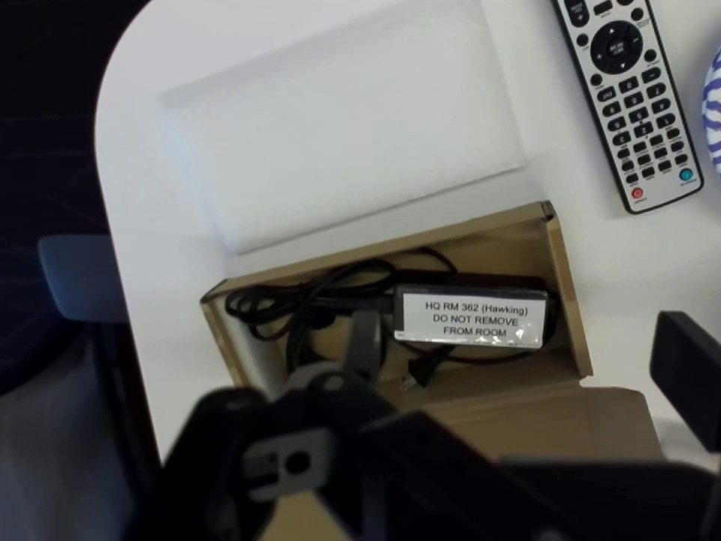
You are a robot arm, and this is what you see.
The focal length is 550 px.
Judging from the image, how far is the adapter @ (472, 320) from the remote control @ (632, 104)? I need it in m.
~0.172 m
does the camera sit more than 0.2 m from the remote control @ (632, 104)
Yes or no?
Yes
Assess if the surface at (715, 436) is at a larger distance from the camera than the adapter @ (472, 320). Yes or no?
No
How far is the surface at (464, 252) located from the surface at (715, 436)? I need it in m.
~0.277 m
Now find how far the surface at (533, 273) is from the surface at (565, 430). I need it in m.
~0.111 m
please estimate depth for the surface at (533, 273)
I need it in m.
~0.390 m
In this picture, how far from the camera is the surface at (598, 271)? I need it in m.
~0.384 m
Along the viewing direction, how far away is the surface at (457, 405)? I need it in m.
~0.397 m
